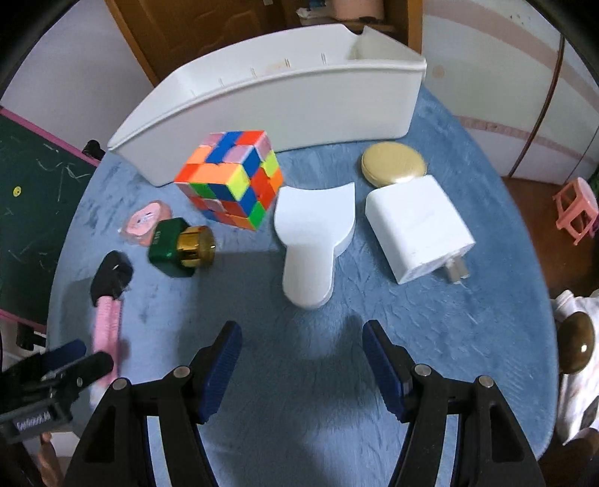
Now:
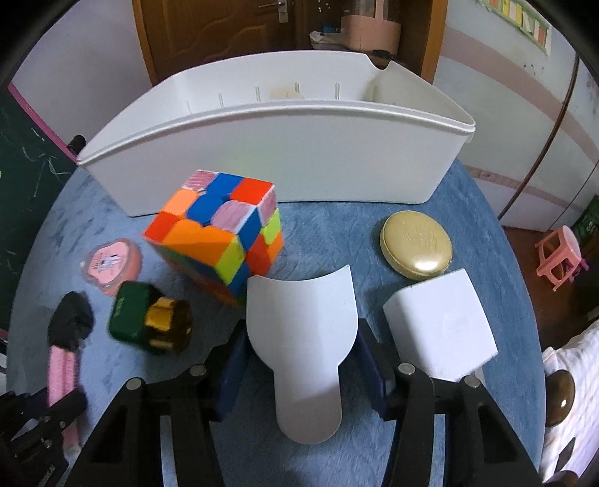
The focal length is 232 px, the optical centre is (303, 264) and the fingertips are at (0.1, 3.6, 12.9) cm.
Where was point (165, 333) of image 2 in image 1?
[194, 251]
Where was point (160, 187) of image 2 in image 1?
[180, 157]
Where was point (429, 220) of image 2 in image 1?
[404, 146]
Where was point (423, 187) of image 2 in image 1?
[395, 122]
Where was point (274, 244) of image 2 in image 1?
[274, 177]
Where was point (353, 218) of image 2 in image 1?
[339, 154]
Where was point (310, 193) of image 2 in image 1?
[302, 140]
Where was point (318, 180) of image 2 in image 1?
[305, 128]
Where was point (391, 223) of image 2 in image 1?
[369, 152]
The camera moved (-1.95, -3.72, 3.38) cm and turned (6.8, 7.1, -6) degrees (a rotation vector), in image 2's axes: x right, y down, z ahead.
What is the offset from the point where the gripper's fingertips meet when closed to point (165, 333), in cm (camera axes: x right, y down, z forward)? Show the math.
Match in image 1: (194, 251)
Lens distortion: too large to triangulate
Estimated depth ≈ 9.8 cm
Right of the camera ≈ -7.0 cm
Down from the camera ≈ 3.5 cm
Offset = (right, down, depth) - fingertips = (-7.0, 3.5, 9.8) - (0.1, 3.6, 12.9) = (-7.1, -0.1, -3.1) cm
Between the fingers? no
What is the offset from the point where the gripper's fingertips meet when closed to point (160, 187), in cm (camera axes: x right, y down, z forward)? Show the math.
Match in image 1: (180, 157)
Lens distortion: too large to triangulate
Estimated depth ≈ 14.3 cm
Right of the camera ≈ -10.8 cm
Down from the camera ≈ -5.8 cm
Offset = (right, down, depth) - fingertips = (-10.8, -5.8, 14.3) - (0.1, 3.6, 12.9) = (-10.9, -9.4, 1.4) cm
Between the fingers? no
